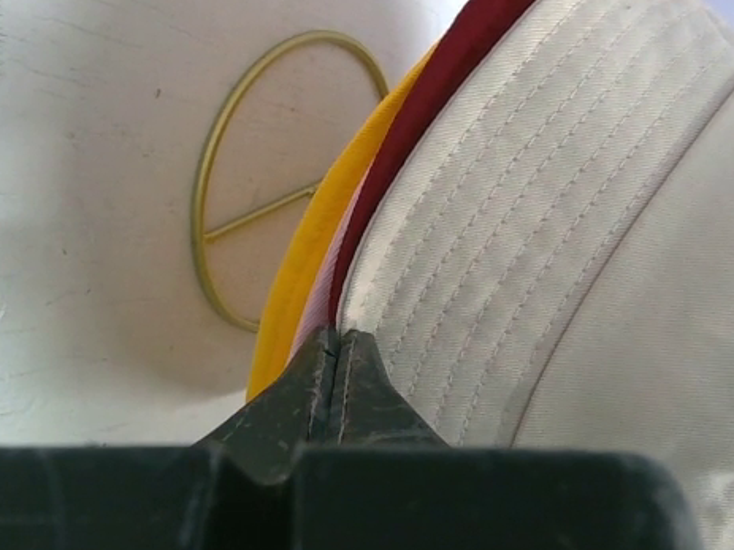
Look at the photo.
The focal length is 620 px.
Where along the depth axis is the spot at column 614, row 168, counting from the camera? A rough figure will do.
~0.14 m.
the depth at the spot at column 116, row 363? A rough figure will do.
~0.24 m.
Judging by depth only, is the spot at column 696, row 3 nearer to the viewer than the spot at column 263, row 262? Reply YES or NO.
YES.
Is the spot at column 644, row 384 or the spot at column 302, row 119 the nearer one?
The spot at column 644, row 384.
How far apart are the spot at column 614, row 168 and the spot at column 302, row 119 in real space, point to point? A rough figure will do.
~0.17 m.
